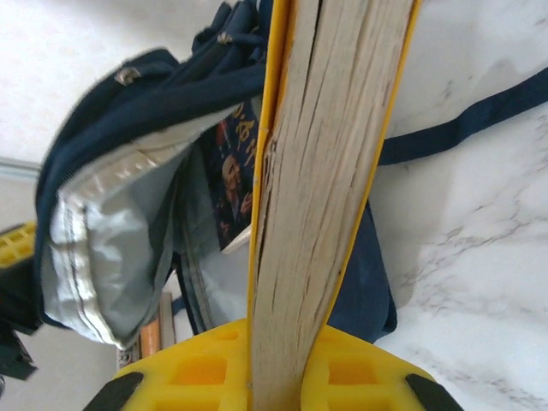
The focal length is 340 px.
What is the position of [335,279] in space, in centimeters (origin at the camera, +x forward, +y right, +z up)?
(6.7, 1.2, -1.4)

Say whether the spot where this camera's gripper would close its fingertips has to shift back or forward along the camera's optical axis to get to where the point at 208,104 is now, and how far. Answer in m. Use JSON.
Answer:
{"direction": "forward", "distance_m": 0.109}

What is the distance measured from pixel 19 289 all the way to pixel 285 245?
24.5 centimetres

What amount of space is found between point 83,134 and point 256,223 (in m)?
0.17

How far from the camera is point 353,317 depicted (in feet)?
0.87

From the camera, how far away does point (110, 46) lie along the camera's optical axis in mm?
578

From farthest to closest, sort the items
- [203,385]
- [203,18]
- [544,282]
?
[203,18] > [544,282] > [203,385]

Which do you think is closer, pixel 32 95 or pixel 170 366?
pixel 170 366

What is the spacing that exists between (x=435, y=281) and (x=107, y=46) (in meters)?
0.62

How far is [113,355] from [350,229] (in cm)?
94.7

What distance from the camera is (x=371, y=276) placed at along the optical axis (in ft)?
0.90

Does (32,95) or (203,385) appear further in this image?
(32,95)

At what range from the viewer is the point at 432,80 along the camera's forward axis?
0.29 m

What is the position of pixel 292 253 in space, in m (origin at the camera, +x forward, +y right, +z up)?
(0.064, 0.004, -0.009)

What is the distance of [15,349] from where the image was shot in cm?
22.3

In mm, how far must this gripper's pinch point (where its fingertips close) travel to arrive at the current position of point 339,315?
187

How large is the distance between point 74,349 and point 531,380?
88.2cm

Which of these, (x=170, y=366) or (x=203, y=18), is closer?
(x=170, y=366)

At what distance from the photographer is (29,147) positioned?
79.5 centimetres

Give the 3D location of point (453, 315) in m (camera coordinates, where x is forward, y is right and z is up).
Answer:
(0.261, 0.140, -0.084)

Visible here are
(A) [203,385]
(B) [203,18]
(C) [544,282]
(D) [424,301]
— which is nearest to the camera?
(A) [203,385]

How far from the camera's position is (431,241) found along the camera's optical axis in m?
0.28

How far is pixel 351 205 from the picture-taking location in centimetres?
6.3

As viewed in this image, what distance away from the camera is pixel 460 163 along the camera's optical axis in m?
0.27

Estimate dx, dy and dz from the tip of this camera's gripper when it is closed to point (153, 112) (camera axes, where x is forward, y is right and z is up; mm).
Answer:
(101, -70, 91)

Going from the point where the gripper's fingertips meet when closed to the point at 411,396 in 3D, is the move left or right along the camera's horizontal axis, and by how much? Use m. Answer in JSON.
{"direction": "right", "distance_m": 0.023}

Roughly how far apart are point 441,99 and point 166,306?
0.53 meters
